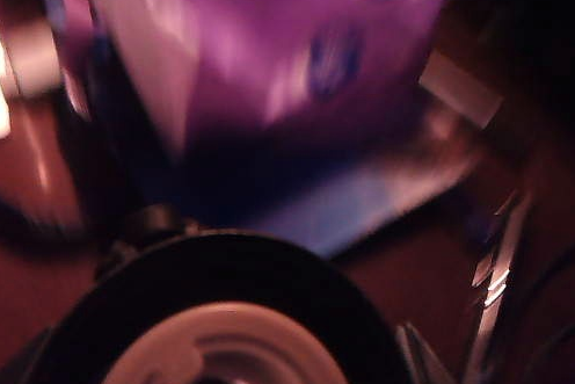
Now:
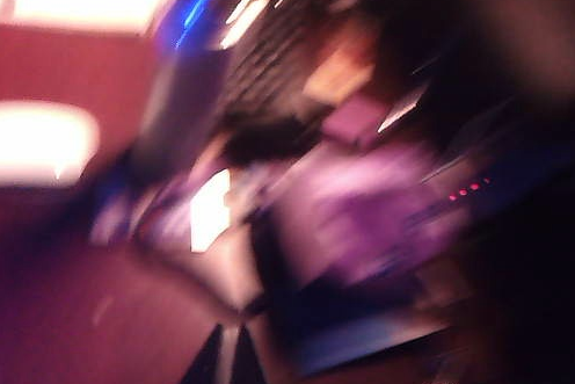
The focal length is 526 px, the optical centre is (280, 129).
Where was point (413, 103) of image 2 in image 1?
out of view
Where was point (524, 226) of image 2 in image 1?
out of view
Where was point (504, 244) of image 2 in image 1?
[561, 4]
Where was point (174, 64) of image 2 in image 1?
out of view
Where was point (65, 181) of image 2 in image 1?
out of view
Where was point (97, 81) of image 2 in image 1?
out of view
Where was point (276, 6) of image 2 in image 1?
out of view
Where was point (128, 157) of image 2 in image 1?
out of view
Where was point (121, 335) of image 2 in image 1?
out of view
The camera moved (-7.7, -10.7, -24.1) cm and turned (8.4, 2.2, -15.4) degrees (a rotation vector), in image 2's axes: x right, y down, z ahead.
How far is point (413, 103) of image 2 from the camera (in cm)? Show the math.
In image 1: out of view, so can't triangulate
Estimated depth ~ 70.7 cm
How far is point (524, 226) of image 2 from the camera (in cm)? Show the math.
In image 1: out of view, so can't triangulate
Estimated depth ~ 60.3 cm
